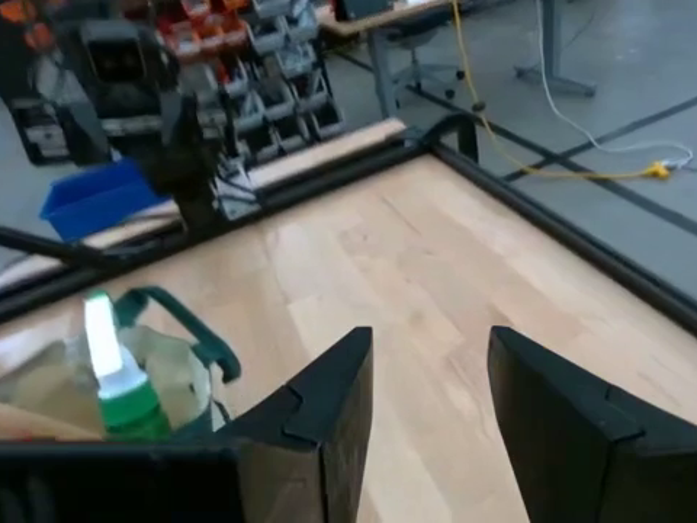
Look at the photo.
- If the robot turns its camera a little to the left, does the green-white bottle at 137,422 move toward the middle of the view?
- Yes
- To narrow the gap between the wooden handle at 13,423 and the green-white bottle at 137,422 by nudging only the green-white bottle at 137,422, which side of the green-white bottle at 137,422 do you touch, right or left, in the camera's view?
- Right
- After mirroring the image top-to-bottom, on which side of the gripper, right or left, would the wooden handle at 13,423 sit?
- Left
